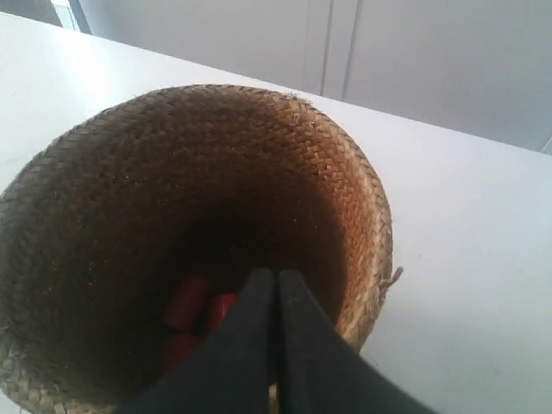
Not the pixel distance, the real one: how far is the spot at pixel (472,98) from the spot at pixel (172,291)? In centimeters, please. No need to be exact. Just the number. 97
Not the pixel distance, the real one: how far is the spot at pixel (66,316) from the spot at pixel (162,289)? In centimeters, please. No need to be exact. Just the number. 15
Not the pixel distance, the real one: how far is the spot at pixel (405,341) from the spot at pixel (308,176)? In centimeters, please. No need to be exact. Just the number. 22
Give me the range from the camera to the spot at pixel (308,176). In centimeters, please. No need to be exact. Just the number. 37
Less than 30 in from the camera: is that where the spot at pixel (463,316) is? Yes
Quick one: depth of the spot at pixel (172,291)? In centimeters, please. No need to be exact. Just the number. 48
